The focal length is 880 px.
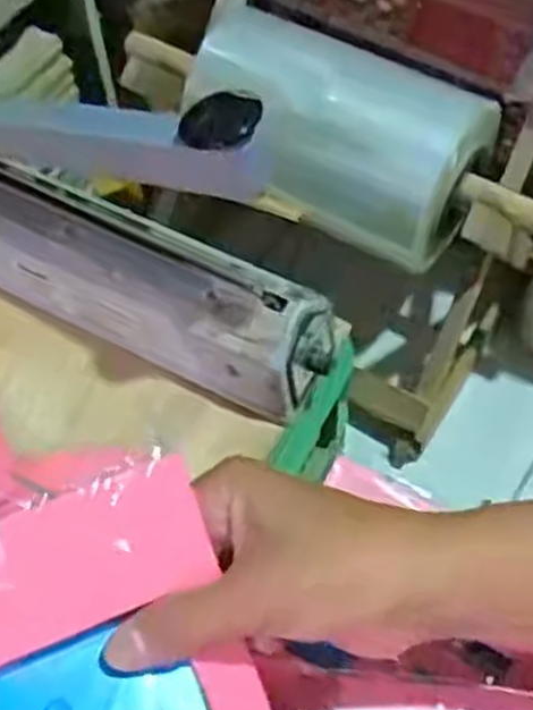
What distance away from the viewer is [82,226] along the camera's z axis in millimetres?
629

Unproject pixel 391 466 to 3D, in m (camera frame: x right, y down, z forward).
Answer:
(0.137, 0.123, 0.962)

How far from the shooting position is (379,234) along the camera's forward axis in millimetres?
866

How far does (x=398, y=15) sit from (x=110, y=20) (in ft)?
0.992

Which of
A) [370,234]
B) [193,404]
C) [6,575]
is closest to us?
[6,575]

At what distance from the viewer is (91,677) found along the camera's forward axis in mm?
288

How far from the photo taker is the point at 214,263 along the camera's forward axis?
60.5 centimetres

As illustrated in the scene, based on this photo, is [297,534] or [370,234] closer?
[297,534]

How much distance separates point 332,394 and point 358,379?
26.6 centimetres

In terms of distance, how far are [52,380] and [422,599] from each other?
1.423 ft

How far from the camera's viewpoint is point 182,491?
30.7 cm

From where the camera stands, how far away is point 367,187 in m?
0.869

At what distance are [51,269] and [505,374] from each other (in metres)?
0.584

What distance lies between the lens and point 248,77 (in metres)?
0.899

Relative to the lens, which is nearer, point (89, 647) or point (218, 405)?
point (89, 647)

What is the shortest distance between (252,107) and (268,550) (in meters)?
0.270

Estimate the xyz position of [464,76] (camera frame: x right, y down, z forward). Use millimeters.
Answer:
(215, -300, 1010)

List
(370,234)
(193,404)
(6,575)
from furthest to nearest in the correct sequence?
(370,234)
(193,404)
(6,575)

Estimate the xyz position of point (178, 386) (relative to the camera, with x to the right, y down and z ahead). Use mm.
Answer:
(-65, 24, 656)

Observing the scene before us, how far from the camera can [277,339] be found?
1.918ft

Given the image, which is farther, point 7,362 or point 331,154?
point 331,154

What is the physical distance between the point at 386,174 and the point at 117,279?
34.4cm

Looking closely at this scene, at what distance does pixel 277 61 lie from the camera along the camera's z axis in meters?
0.897
